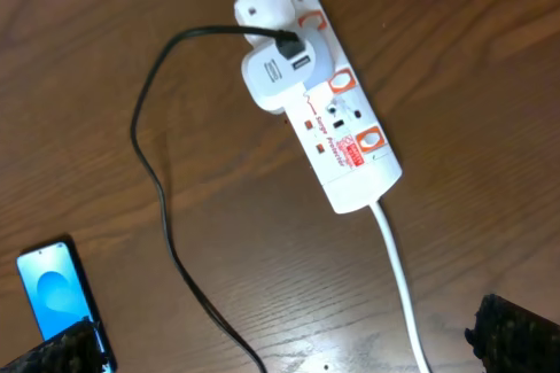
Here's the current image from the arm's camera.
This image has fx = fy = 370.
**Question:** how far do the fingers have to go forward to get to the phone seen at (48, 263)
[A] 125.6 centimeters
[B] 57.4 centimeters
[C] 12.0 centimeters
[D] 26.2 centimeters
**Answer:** D

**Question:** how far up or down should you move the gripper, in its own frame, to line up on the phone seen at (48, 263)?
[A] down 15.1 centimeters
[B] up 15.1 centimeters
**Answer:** A

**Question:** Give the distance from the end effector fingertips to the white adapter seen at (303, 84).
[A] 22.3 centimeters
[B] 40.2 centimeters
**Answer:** A

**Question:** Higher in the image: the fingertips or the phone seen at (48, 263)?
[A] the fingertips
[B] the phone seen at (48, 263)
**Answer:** B

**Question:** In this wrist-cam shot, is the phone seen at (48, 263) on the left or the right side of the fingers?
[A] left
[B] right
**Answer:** A

